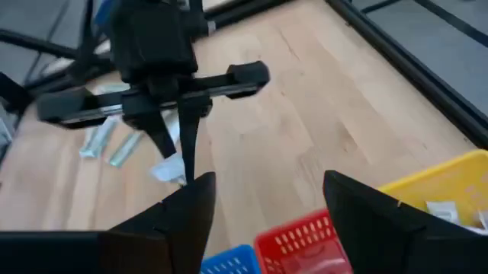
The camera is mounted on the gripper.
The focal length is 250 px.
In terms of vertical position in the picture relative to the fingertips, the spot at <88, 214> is further down.
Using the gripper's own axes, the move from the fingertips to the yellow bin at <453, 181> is 18.8 cm right, 6.4 cm down and 10.9 cm forward.
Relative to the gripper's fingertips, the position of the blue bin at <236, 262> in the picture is lower.
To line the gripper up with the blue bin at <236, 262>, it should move 1.8 cm left and 13.6 cm down.
